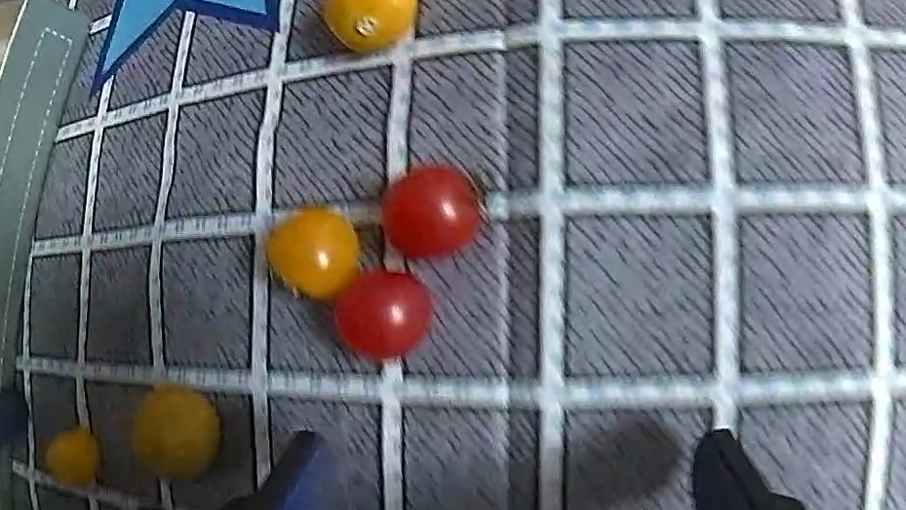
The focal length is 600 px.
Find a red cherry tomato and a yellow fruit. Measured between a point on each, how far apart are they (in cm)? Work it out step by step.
Red cherry tomato: pixel (387, 309), depth ~ 12.8 cm
Yellow fruit: pixel (176, 432), depth ~ 13.5 cm
Gap across the image ~ 6.9 cm
Depth gap = 13.5 - 12.8 = 0.7 cm
Straight-line distance = sqrt(gap across the image**2 + depth gap**2) = sqrt(6.9**2 + 0.7**2) = 6.9 cm
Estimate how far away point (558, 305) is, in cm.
13.6
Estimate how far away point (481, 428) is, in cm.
13.8
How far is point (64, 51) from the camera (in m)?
0.167
